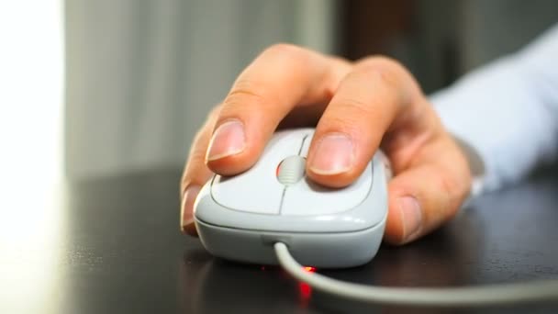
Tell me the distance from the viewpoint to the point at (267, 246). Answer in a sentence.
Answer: The point at (267, 246) sits about 286 mm away.
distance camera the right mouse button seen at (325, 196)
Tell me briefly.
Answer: 290 mm.
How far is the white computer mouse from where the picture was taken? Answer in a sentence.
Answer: It's about 285 mm away.
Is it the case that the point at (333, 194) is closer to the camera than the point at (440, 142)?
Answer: Yes.
